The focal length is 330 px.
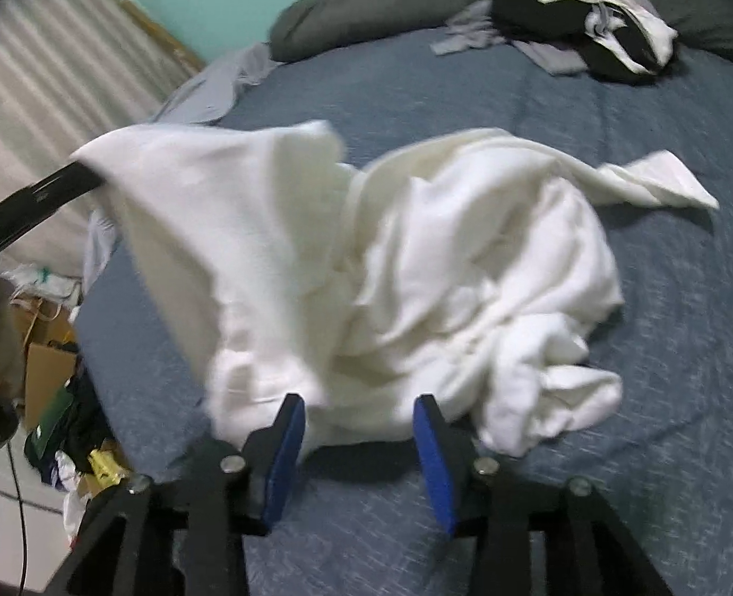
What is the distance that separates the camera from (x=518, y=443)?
161 millimetres

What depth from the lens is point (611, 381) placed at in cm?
15.3

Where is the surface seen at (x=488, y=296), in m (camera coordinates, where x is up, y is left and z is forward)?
(0.002, -0.067, 0.171)

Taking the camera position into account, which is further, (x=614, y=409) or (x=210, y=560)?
(x=614, y=409)

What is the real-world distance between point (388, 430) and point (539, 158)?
0.589ft

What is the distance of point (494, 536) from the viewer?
0.049 meters

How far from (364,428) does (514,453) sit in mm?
97

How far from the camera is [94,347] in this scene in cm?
51.1

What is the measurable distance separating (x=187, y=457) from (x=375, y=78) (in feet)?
2.294

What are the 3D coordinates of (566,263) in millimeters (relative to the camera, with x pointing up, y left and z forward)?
(21, -111, 157)

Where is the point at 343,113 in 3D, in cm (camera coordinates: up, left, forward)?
(32.7, 4.0, 51.3)

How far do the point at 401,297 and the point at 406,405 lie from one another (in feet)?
0.187

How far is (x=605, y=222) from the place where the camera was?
21.8cm

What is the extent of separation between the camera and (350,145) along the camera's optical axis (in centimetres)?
43.6

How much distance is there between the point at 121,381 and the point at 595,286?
598 mm

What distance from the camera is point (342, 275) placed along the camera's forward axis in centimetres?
17.2

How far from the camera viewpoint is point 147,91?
1204 millimetres

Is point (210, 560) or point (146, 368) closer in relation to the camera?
point (210, 560)

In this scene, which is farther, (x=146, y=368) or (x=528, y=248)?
(x=146, y=368)

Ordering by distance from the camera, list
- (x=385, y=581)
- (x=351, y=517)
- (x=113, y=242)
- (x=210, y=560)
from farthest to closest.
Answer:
(x=113, y=242)
(x=351, y=517)
(x=385, y=581)
(x=210, y=560)

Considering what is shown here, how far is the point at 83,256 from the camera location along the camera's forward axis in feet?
2.590

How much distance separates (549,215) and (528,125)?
0.229 meters

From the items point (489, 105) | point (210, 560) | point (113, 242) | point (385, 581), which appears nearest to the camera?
point (210, 560)
